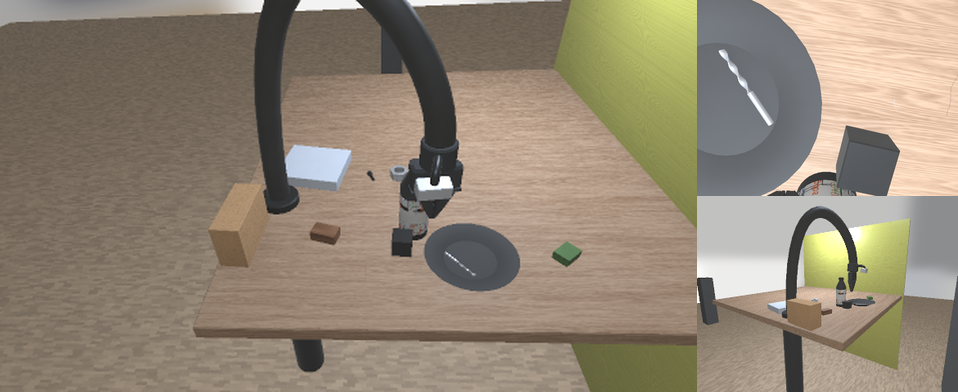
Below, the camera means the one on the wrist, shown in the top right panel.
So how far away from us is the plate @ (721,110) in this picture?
20.0 cm
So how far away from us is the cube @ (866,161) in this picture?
16.7 cm
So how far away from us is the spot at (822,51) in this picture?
19.3 cm
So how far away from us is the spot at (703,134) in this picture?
20.4 cm
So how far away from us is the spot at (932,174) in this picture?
21.0 cm
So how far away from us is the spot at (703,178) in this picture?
20.2 cm
